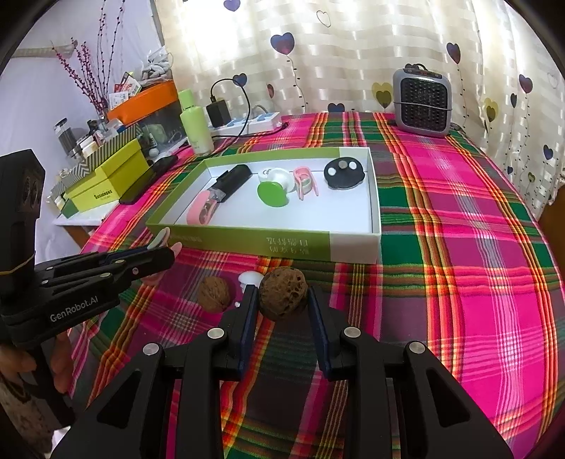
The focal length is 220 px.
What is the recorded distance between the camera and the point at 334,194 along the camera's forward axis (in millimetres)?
235

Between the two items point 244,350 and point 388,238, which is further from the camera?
point 388,238

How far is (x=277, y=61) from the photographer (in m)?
0.429

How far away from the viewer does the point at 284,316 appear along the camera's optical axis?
0.350ft

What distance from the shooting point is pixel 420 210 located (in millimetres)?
191

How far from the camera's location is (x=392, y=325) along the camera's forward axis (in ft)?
0.416

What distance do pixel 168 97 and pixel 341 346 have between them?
709 millimetres

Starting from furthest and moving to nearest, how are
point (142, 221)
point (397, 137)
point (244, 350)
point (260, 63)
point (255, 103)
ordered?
point (255, 103) → point (260, 63) → point (397, 137) → point (142, 221) → point (244, 350)

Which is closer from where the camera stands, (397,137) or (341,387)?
(341,387)

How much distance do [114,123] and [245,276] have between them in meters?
0.719

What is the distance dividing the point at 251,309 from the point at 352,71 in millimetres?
588

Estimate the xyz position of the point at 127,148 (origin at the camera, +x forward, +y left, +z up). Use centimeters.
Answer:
(40.9, 38.1, 21.9)

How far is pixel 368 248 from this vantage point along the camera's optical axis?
5.97 inches

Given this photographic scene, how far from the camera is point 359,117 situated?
1.391 ft

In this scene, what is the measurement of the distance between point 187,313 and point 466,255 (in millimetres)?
254

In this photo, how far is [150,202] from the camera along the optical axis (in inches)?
13.20

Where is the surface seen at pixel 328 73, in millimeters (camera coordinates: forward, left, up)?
(426, -120, 413)
